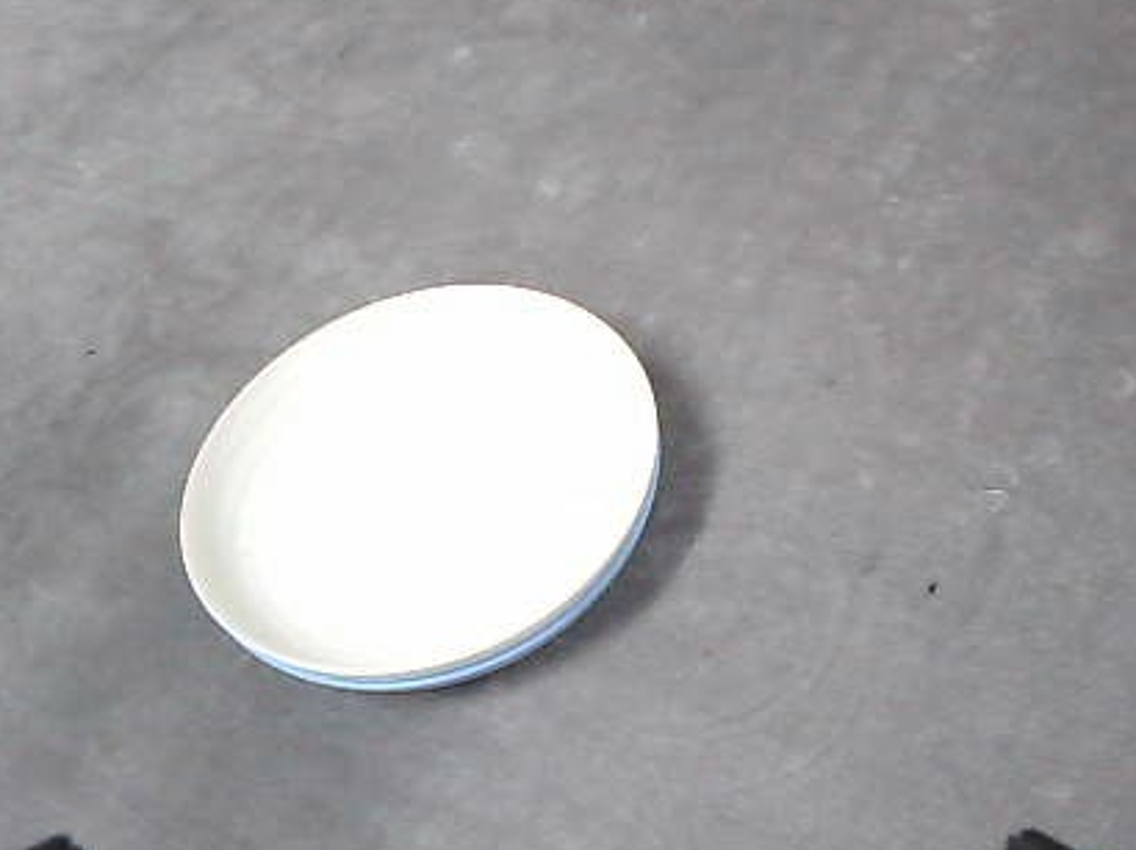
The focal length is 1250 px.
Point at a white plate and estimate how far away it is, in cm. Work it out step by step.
Position in the image: (425, 488)
Opposite edges: (204, 599), (645, 379)
Size in the image = sqrt((645 - 204)^2 + (599 - 379)^2) = 493 px
Real size ≈ 19.7 cm
Distance from the camera = focal length * real size / size in the image = 1250 * 19.7 / 493 = 49.9 cm
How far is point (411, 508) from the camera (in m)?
0.52
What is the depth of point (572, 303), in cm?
58.6
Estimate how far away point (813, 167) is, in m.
0.59
